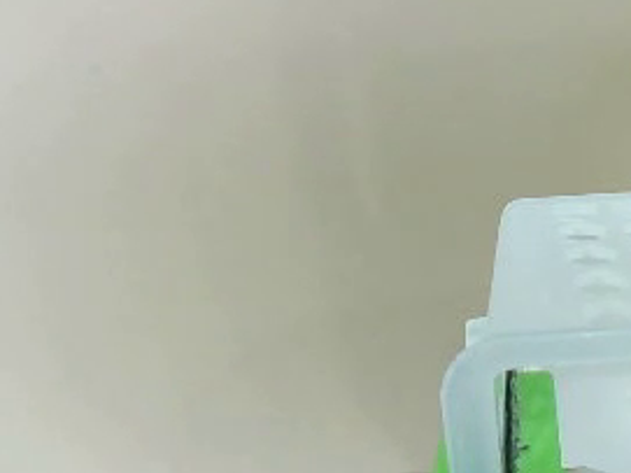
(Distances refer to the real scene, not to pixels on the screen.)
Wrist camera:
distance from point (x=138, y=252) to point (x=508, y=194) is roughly 13.1 centimetres
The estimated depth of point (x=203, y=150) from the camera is 26.3 centimetres.
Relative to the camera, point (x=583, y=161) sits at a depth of 21.8 centimetres.
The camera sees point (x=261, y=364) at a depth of 28.7 centimetres.
